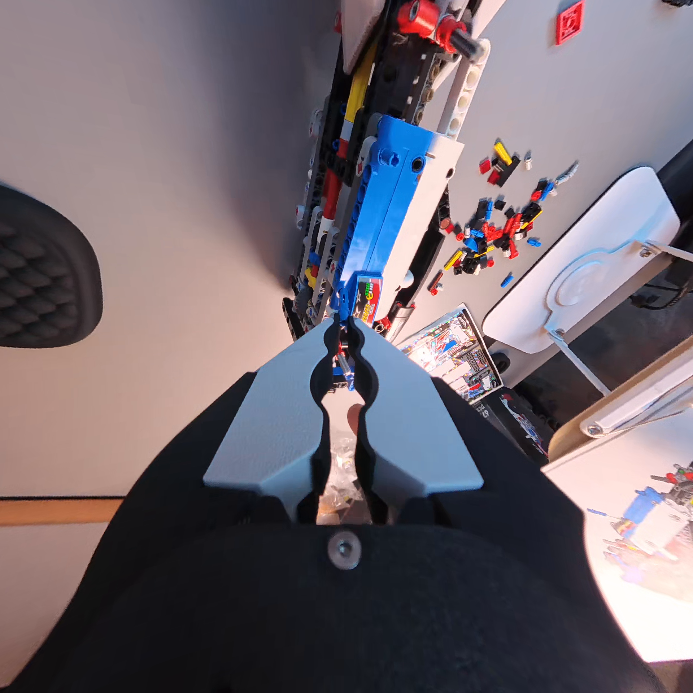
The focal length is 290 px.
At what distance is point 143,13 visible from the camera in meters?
0.154

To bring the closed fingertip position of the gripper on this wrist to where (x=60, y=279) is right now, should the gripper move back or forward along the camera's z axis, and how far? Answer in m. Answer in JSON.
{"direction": "forward", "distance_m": 0.057}

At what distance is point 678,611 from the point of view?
27.2cm

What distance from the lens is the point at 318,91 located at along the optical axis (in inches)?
7.56

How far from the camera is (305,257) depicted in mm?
211

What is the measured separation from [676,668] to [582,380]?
7.572 feet

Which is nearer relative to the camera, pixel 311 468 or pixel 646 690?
pixel 646 690

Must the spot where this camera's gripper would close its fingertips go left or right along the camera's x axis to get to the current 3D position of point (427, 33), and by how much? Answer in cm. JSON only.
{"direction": "right", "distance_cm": 2.8}

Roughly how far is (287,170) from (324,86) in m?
0.056

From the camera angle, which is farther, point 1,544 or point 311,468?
point 1,544

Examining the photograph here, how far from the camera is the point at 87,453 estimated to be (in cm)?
36.0

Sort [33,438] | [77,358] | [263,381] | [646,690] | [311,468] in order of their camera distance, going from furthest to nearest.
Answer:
[33,438], [77,358], [263,381], [311,468], [646,690]

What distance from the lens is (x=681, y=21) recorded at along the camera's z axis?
218 mm

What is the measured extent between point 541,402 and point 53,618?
2.286 metres

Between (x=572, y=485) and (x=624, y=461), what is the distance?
58 millimetres

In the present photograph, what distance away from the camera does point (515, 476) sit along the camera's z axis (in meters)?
0.065

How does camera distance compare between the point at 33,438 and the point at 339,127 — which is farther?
the point at 33,438

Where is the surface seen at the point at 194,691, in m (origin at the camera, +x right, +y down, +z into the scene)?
(-0.019, 0.043, 0.036)

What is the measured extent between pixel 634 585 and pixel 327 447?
42.7 centimetres

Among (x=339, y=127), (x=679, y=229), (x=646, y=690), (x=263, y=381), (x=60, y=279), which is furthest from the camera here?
(x=679, y=229)

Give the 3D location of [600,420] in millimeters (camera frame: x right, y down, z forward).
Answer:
(244, 71, 280)

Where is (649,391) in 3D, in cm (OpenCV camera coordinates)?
(26.5, 4.0, 25.4)

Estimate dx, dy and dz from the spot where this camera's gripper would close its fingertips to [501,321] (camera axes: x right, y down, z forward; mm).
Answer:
(209, -20, 239)

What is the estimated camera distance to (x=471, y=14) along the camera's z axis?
0.386 feet

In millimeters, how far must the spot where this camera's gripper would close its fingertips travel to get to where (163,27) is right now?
188

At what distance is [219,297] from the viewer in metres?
0.270

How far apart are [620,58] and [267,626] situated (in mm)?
389
